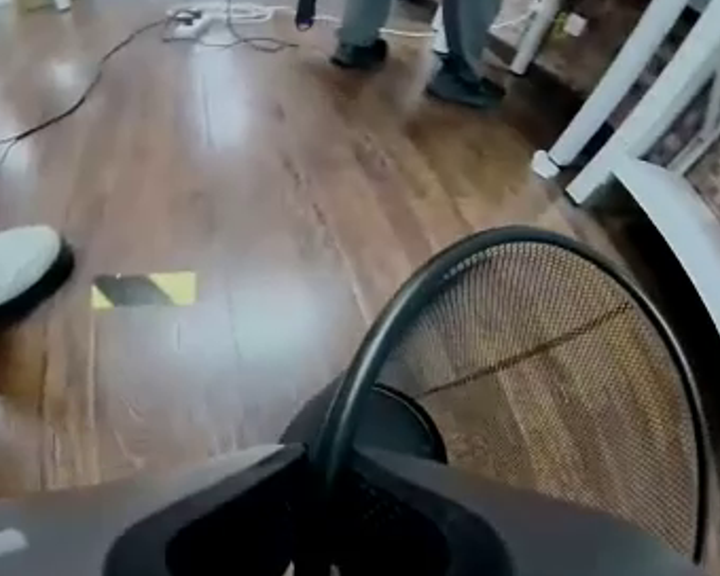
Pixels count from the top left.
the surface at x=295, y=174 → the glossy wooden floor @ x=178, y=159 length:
8.8 inches
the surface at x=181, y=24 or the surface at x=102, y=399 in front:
the surface at x=102, y=399
